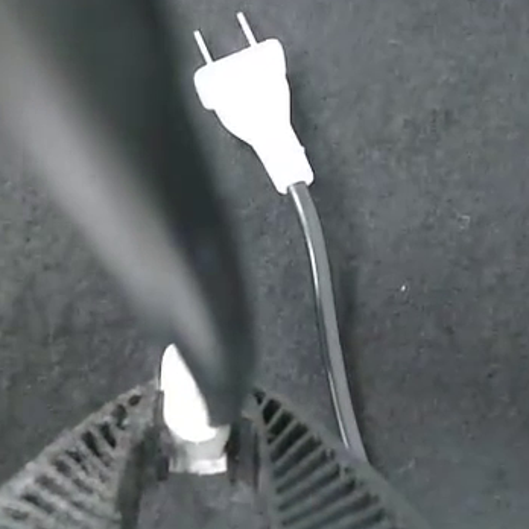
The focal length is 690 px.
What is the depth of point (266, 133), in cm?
17.9
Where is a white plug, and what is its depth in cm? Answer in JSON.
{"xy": [243, 87], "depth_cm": 18.1}
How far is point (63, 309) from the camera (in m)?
0.184
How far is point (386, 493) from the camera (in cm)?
9.3
